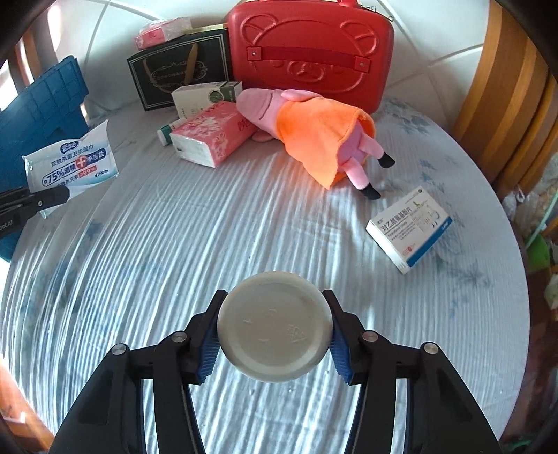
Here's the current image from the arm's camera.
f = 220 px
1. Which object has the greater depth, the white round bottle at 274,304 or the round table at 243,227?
The round table, by depth.
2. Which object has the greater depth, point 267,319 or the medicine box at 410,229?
The medicine box at 410,229, by depth.
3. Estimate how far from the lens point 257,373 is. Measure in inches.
Roughly 3.2 in from the viewpoint.
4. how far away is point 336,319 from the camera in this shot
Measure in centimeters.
Looks like 9.0 cm.
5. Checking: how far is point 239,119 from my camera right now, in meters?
0.277 m or so.
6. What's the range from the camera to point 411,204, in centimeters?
Close to 23.0 cm.
